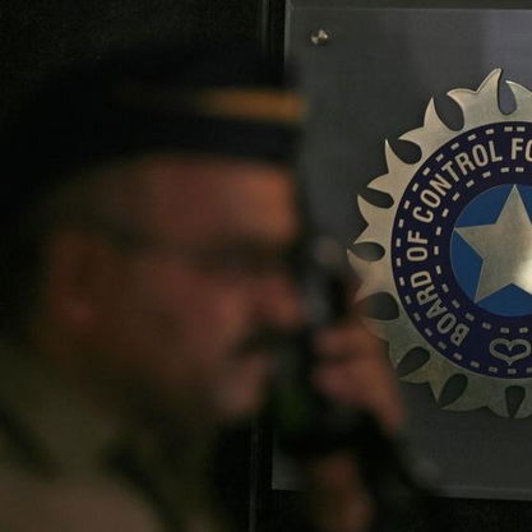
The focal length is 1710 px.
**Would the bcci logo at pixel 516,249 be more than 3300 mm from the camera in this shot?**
Nope

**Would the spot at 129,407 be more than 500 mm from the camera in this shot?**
Yep

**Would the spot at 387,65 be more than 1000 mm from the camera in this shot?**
Yep

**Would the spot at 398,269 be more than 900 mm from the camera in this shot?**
Yep

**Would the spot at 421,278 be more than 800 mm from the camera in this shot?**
Yep

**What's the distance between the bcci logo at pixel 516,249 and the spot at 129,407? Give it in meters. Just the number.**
0.798

